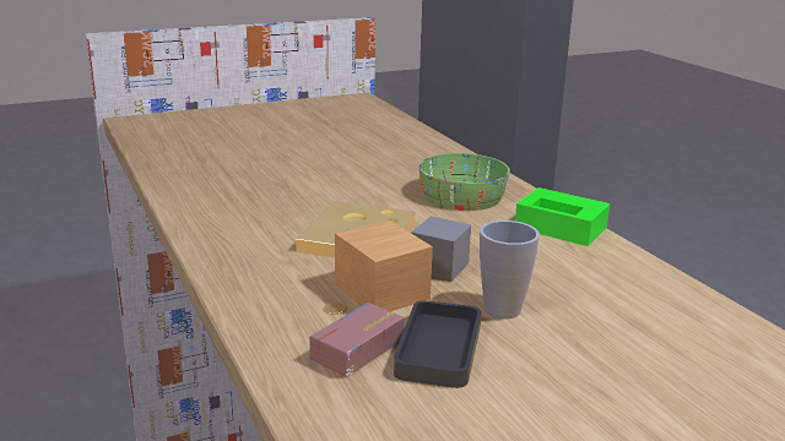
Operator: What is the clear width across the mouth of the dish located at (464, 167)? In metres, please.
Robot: 0.117 m.
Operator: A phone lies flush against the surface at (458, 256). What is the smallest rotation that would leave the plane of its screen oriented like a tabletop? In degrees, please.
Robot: 90°.
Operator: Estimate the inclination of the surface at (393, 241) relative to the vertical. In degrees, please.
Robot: 90°.
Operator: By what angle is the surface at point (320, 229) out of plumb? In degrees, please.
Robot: 90°.
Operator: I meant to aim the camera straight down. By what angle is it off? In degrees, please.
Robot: 67°.
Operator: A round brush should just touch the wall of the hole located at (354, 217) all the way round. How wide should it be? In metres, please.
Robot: 0.028 m.
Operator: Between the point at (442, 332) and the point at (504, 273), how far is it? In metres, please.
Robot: 0.082 m.
